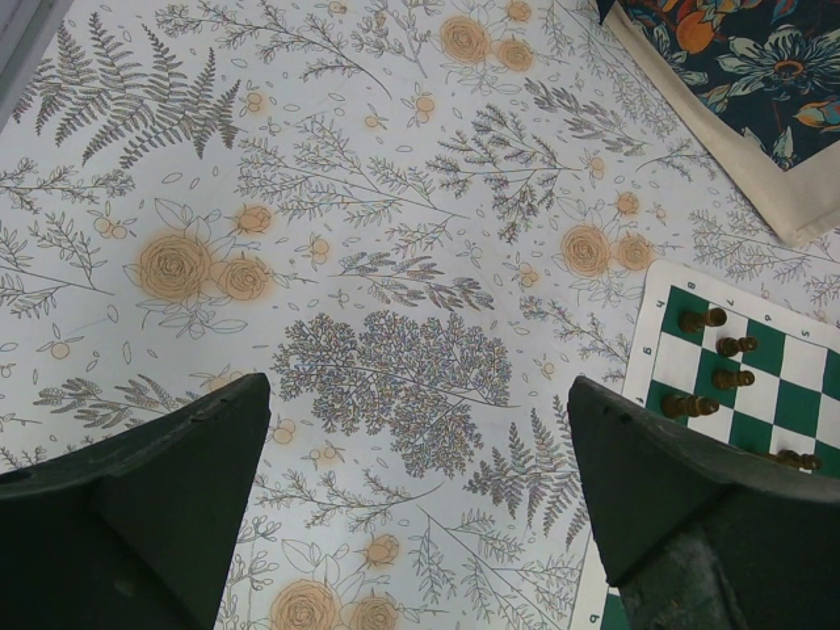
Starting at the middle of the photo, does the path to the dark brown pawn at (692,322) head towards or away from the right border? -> Towards
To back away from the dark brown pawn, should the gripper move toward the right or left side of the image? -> Left
